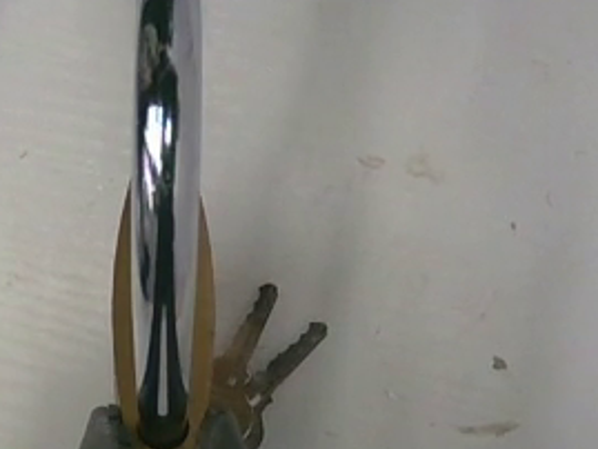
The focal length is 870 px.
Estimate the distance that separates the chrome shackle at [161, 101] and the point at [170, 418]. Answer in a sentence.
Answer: The 3D distance between the chrome shackle at [161, 101] and the point at [170, 418] comes to 46 mm.
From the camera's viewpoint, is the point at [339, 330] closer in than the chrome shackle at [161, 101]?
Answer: no
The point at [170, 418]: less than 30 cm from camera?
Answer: yes
